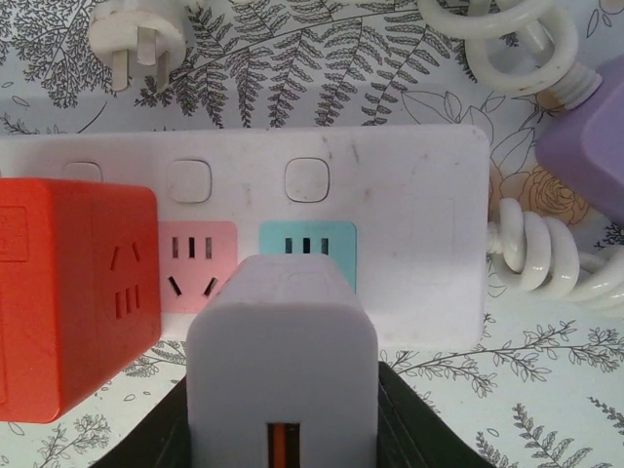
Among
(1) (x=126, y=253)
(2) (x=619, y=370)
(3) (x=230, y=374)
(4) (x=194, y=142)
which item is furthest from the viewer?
(2) (x=619, y=370)

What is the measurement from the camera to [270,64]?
0.172m

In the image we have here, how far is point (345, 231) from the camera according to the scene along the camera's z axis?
0.476ft

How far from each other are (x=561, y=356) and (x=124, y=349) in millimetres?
167

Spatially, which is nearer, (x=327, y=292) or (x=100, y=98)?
(x=327, y=292)

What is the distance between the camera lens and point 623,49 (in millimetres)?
165

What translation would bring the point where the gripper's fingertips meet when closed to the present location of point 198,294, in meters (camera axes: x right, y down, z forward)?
(-0.037, -0.013, 0.055)

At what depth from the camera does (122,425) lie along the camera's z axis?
18.9 cm

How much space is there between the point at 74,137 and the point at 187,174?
4.6cm

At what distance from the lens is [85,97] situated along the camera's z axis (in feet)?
0.582

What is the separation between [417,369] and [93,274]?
0.133 meters

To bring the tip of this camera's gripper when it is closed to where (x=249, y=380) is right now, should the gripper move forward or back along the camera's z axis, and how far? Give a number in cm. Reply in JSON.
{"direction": "back", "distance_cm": 3.6}

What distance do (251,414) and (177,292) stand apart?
0.099 meters

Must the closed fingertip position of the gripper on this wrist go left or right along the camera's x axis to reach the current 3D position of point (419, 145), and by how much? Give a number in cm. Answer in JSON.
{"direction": "right", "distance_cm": 4.0}

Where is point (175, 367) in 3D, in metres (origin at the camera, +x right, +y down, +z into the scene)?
(-0.062, 0.060, 0.185)

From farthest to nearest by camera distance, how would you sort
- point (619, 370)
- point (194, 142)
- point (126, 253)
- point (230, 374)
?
point (619, 370)
point (194, 142)
point (126, 253)
point (230, 374)

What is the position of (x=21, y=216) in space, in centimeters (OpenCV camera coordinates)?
(-6.7, -0.4, 9.1)

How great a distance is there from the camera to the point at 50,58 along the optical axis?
17.7 cm

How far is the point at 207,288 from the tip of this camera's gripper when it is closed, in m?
0.066

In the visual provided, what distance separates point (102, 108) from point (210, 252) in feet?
0.287

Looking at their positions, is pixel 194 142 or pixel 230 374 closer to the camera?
pixel 230 374

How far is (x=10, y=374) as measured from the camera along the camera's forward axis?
94 mm

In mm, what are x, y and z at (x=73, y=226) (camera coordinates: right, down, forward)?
(-59, -2, 99)

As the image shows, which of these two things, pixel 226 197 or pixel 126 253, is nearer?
pixel 126 253

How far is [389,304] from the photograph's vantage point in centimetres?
14.6

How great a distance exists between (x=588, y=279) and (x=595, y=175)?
0.114 feet

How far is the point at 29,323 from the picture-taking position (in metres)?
0.093
